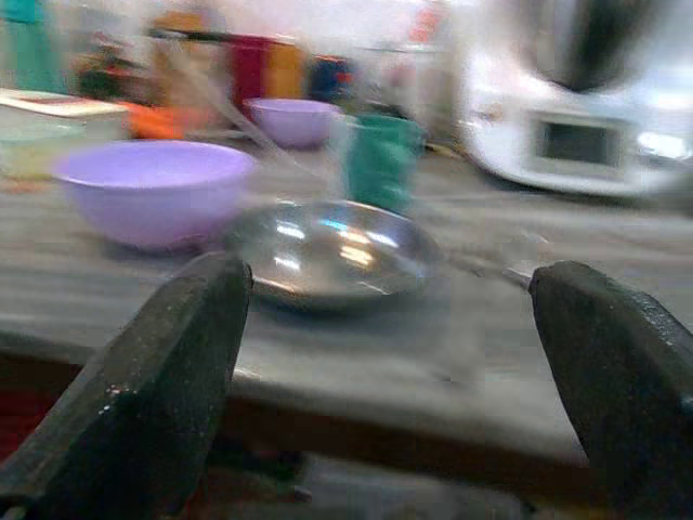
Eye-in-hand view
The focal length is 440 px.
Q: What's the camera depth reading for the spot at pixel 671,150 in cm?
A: 51.2 cm
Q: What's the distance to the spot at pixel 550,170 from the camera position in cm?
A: 53.9 cm
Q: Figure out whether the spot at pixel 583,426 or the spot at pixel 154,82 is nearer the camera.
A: The spot at pixel 583,426
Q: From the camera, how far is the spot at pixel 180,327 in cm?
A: 6.5 cm
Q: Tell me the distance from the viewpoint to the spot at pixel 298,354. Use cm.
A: 23.8 cm
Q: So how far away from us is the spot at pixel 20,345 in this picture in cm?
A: 24.4 cm
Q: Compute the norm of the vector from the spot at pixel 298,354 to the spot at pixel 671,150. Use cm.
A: 52.0 cm
